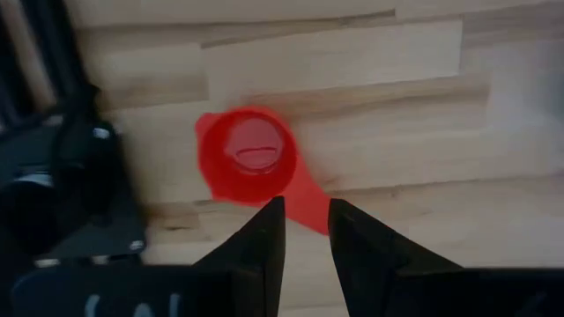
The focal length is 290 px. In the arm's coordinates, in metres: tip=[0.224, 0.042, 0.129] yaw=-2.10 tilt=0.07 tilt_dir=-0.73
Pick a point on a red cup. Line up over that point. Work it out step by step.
Red cup: pixel (253, 170)
Where the gripper would land: (296, 147)
Gap right in the image ≈ -0.036 m
Gap up in the image ≈ -0.030 m
Image right, in the arm's axes = (cos(yaw), sin(yaw)) = (cos(-2.10), sin(-2.10)) = (-0.505, -0.863)
Image up, in the arm's axes = (-sin(yaw), cos(yaw)) = (0.863, -0.505)
Move = gap right · image right + gap up · image up = -0.036 · (-0.505, -0.863) + (-0.030) · (0.863, -0.505) = (-0.008, 0.046) m
Goal = tip + move = (0.224, 0.042) + (-0.008, 0.046) = (0.216, 0.088) m
Length of the move = √((-0.008)² + 0.046²) = 0.047 m
Lined up already (within 0.02 m)? 0.047 ≥ 0.02, so no
